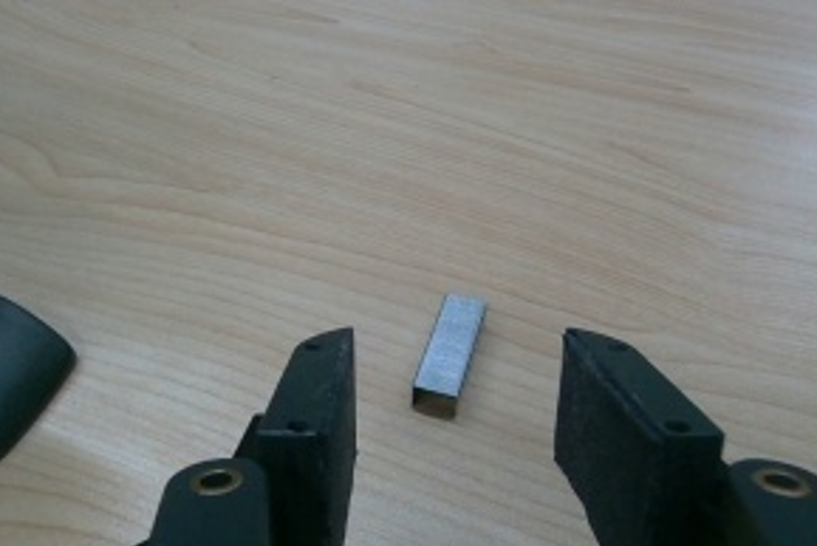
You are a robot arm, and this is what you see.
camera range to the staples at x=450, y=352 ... 16.9 centimetres
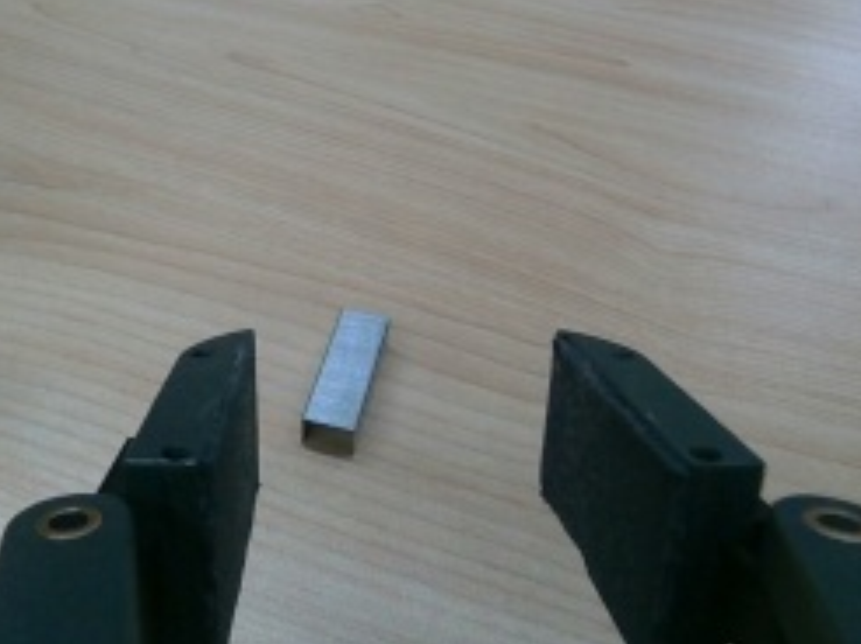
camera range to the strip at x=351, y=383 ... 17.7 centimetres
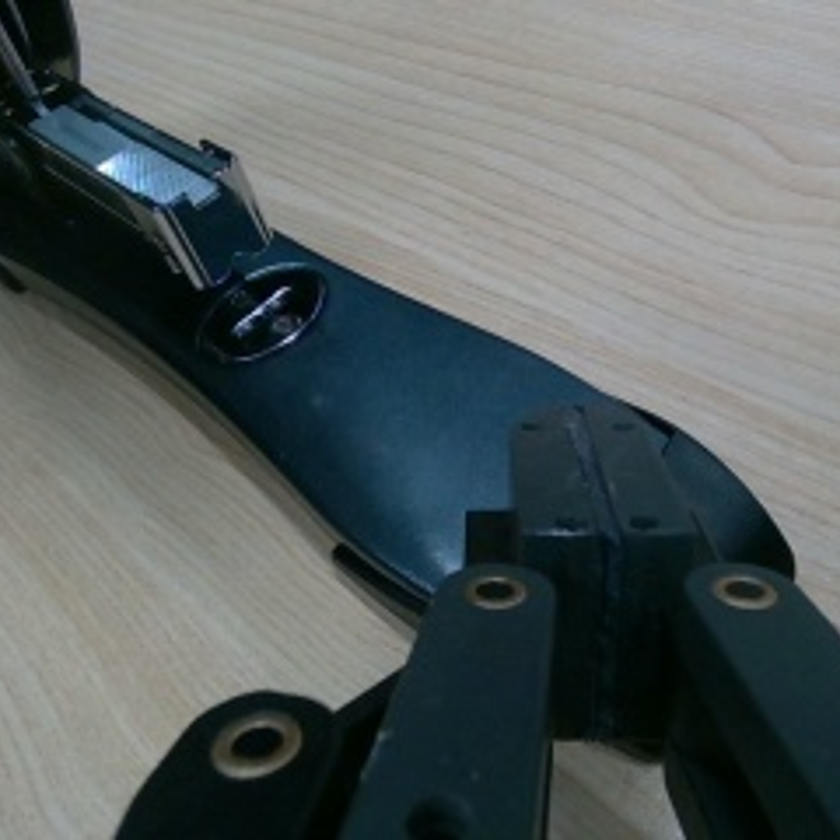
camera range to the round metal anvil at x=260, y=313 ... 14.9 centimetres
